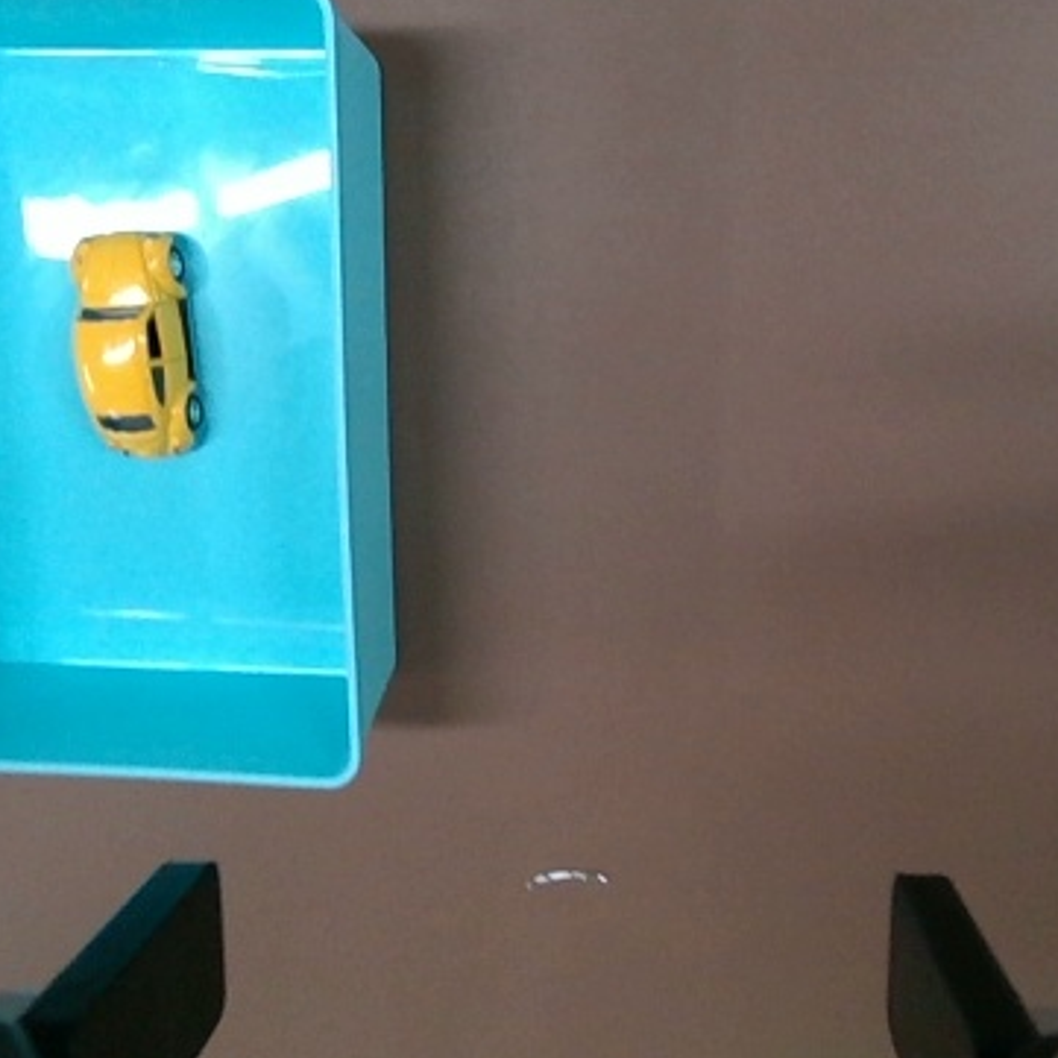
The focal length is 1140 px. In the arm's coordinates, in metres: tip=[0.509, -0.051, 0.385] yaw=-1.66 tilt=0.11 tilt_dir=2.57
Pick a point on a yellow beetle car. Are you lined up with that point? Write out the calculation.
Yellow beetle car: pixel (136, 361)
Spot straight below the gripper: (651, 483)
Gap right in the image ≈ -0.231 m
Gap up in the image ≈ 0.066 m
Image right, in the arm's axes = (cos(yaw), sin(yaw)) = (cos(-1.66), sin(-1.66)) = (-0.089, -0.996)
Image up, in the arm's axes = (-sin(yaw), cos(yaw)) = (0.996, -0.089)
Move = gap right * image right + gap up * image up = -0.231 * (-0.089, -0.996) + 0.066 * (0.996, -0.089) = (0.086, 0.224) m
Target = tip + move = (0.509, -0.051) + (0.086, 0.224) = (0.595, 0.173) m
Length of the move = sqrt(0.086^2 + 0.224^2) = 0.240 m
Lined up (within 0.02 m)? 0.240 >= 0.02, so no
